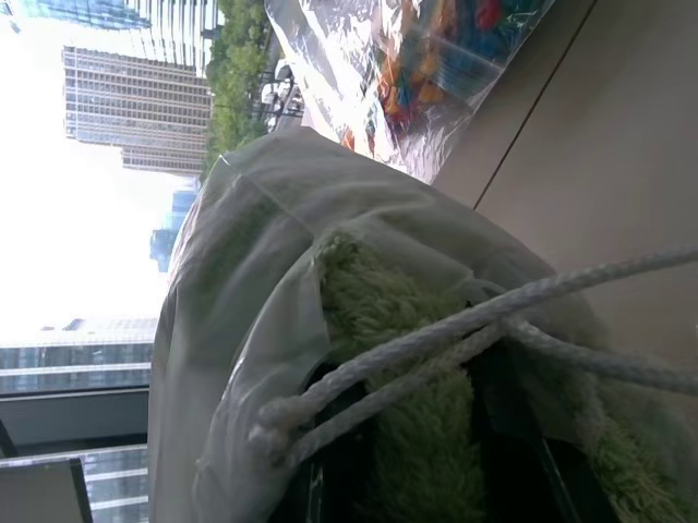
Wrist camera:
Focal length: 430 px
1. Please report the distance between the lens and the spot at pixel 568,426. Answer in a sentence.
Seen from the camera, the spot at pixel 568,426 lies at a depth of 76 mm.
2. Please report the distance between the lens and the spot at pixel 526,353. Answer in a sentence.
Seen from the camera, the spot at pixel 526,353 lies at a depth of 75 mm.
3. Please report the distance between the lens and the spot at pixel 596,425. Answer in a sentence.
Seen from the camera, the spot at pixel 596,425 lies at a depth of 76 mm.
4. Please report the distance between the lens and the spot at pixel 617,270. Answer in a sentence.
Seen from the camera, the spot at pixel 617,270 lies at a depth of 80 mm.
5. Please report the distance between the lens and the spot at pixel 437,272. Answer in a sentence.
Seen from the camera, the spot at pixel 437,272 lies at a depth of 85 mm.
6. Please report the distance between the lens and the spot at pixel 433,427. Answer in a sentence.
Seen from the camera, the spot at pixel 433,427 lies at a depth of 63 mm.
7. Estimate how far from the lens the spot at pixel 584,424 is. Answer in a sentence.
The camera is separated from the spot at pixel 584,424 by 77 mm.
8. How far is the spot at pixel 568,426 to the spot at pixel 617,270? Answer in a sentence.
The 3D distance between the spot at pixel 568,426 and the spot at pixel 617,270 comes to 31 mm.
